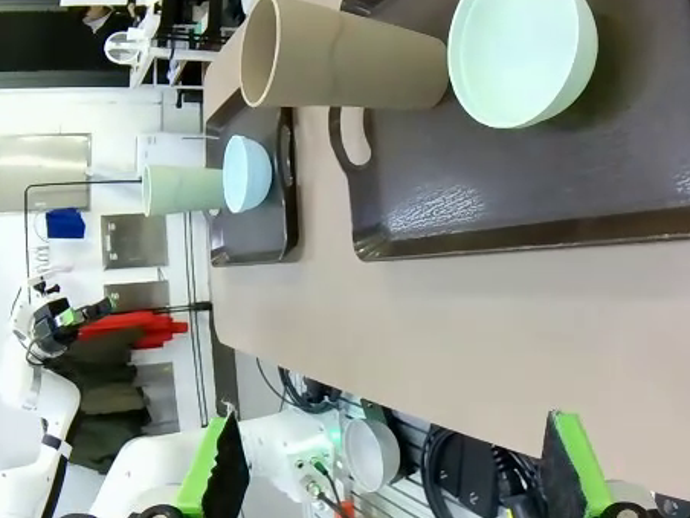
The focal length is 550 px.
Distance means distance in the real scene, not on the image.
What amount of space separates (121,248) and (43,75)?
153.1 centimetres

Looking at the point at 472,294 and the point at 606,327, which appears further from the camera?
the point at 472,294

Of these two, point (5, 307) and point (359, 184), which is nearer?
point (359, 184)

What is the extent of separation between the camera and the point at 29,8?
364.2cm

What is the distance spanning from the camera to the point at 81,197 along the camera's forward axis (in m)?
3.959

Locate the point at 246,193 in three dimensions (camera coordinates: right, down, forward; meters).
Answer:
(-0.140, -0.093, 0.774)

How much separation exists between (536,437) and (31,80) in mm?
4514

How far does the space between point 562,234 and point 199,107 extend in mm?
4302

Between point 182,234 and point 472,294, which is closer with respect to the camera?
point 472,294

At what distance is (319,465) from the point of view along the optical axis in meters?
0.986

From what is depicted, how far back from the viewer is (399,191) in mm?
532

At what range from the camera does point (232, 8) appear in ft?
9.908

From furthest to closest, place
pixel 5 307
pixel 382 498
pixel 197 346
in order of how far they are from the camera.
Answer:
1. pixel 197 346
2. pixel 5 307
3. pixel 382 498

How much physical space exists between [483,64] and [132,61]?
120.79 inches

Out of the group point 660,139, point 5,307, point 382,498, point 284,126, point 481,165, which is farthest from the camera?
point 5,307

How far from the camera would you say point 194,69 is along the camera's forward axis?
3.587 m

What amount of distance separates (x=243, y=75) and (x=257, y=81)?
0.53 inches

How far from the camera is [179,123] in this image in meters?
4.214

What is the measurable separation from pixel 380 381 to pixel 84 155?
159.40 inches

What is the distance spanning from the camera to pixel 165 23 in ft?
8.987

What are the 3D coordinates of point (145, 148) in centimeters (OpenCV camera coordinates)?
(-155.4, -85.3, 407.6)

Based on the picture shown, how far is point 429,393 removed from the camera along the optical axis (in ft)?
1.676

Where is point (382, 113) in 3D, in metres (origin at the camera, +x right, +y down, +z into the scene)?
(0.037, -0.147, 0.548)
